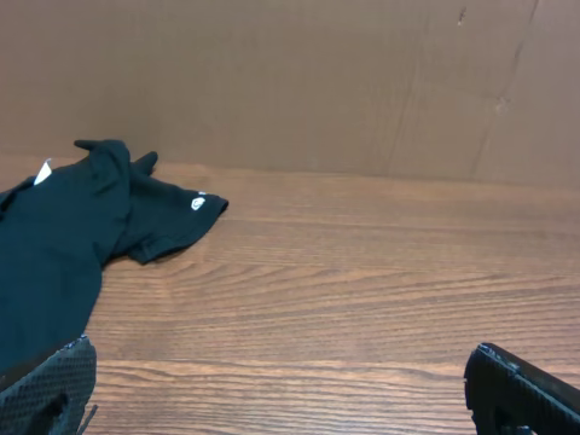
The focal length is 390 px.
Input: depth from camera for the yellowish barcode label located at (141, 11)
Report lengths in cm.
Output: No yellowish barcode label in view
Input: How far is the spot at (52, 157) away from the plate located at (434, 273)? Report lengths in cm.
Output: No plate in this image
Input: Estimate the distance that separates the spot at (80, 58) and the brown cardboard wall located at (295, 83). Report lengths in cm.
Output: 28.7 cm
